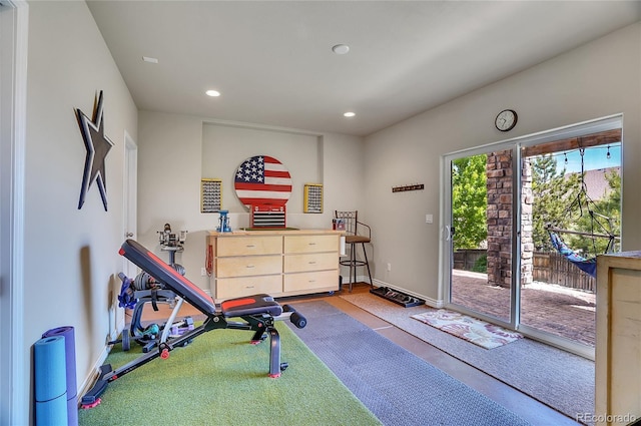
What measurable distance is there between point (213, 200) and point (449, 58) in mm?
3389

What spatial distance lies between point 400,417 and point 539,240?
87.3 inches

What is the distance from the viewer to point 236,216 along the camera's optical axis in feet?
14.8

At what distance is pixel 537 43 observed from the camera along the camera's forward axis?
2385 millimetres

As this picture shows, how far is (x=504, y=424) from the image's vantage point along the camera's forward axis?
171 cm

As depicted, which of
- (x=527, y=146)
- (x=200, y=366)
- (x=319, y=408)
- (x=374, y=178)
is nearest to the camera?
(x=319, y=408)

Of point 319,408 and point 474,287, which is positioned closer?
point 319,408

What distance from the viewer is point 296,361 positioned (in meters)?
2.39

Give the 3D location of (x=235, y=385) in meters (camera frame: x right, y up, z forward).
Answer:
(-0.57, -1.17, 2.05)

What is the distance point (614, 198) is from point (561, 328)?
124 centimetres

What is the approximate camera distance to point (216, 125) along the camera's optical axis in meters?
4.47

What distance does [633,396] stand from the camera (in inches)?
31.0

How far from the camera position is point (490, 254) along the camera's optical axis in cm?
336

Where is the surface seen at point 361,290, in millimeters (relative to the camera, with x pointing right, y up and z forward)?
(636, -1210, 4754)

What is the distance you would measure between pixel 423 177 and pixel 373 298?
181 cm

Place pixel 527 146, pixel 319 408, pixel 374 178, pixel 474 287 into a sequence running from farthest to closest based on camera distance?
pixel 374 178
pixel 474 287
pixel 527 146
pixel 319 408

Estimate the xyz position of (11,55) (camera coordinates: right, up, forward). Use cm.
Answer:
(-120, 61, 118)

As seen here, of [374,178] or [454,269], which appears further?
[374,178]

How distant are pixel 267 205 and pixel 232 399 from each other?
9.99 ft

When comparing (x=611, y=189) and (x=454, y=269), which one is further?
(x=454, y=269)

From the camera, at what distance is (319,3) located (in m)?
1.95

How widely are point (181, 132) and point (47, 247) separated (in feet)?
9.91

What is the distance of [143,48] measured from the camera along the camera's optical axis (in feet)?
8.14
